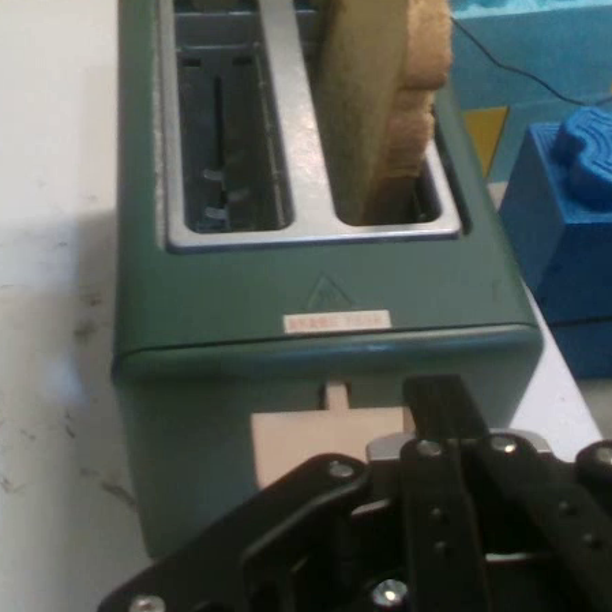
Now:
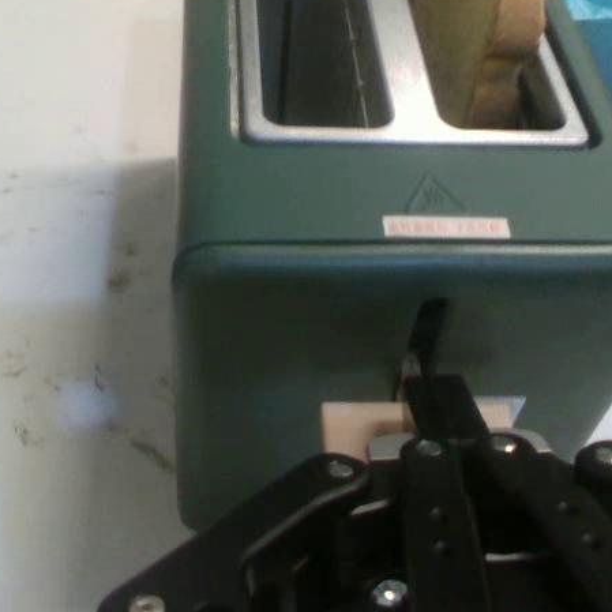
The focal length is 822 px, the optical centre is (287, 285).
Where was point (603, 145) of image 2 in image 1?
[472, 232]
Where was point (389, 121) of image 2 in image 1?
[292, 222]
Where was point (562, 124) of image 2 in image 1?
[439, 215]
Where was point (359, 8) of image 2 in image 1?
[271, 105]
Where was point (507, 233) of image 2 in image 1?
[388, 323]
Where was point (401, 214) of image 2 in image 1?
[299, 312]
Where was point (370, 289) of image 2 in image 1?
[276, 378]
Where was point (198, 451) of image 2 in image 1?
[152, 503]
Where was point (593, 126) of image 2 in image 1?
[466, 214]
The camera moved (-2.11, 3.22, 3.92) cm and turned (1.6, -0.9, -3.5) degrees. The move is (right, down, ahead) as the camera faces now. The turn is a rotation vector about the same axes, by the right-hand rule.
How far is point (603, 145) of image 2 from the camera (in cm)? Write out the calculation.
In image 1: (472, 232)
Lens distortion: small
With the camera's turn undone = (472, 232) rotated by (-1.6, 0.9, 3.5) degrees = (488, 267)
Shift in y = 267 - 145 = 122 px
Pixels from centre = 267 - 285 = -18 px
Depth = (focal length * move down - pixels from centre * move ahead) / shift = (822 * 3.22 - (-18) * 3.92) / 122 = (2646.84 - (-70.56)) / 122 = 2717.4 / 122 = 22.3 cm
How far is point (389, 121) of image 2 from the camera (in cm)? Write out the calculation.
In image 1: (292, 222)
Lens distortion: small
With the camera's turn undone = (292, 222) rotated by (-1.6, 0.9, 3.5) degrees = (308, 246)
Shift in y = 246 - 121 = 125 px
Pixels from centre = 246 - 285 = -39 px
Depth = (focal length * move down - pixels from centre * move ahead) / shift = (822 * 3.22 - (-39) * 3.92) / 125 = (2646.84 - (-152.88)) / 125 = 2799.72 / 125 = 22.4 cm
